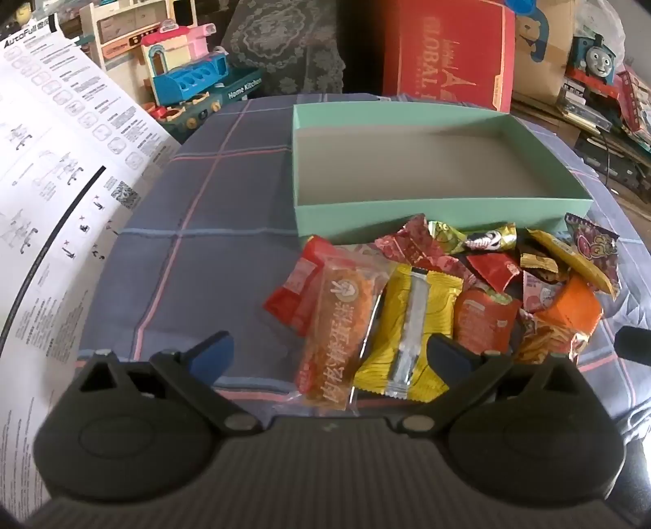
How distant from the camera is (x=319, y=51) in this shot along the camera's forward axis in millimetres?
849

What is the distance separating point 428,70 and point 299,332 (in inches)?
27.65

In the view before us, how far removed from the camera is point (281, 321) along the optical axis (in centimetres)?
25.0

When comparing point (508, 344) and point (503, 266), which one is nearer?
point (508, 344)

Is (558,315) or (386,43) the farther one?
(386,43)

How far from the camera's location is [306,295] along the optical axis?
245 mm

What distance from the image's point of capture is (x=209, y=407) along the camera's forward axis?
0.064m

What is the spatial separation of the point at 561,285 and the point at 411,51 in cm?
64.4

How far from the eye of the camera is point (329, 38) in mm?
806

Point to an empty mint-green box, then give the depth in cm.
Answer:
[443, 214], 27.8 cm

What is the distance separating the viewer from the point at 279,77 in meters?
0.971

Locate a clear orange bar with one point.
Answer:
(344, 325)

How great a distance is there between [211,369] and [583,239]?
1.302 feet

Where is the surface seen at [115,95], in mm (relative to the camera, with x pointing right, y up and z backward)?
(-442, 343, -440)

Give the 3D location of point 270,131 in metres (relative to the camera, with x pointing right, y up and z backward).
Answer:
(-0.097, 0.217, -0.467)

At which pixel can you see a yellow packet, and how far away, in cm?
(411,325), 20.2 cm

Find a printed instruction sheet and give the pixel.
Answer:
(53, 174)

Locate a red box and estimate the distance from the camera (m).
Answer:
[447,53], 0.577 m

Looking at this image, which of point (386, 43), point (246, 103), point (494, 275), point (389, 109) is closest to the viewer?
point (494, 275)

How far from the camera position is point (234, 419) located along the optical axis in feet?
0.198

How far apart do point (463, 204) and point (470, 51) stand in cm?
59.4

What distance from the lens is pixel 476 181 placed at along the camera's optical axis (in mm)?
370
